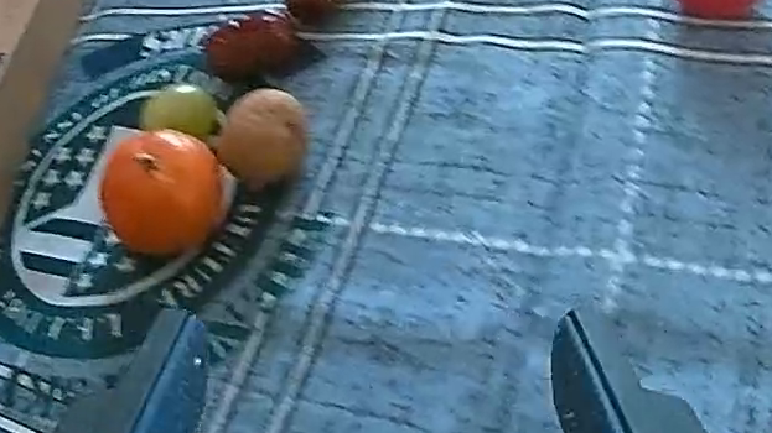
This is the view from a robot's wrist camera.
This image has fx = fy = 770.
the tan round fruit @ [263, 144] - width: 24 mm
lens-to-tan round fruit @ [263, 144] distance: 206 mm
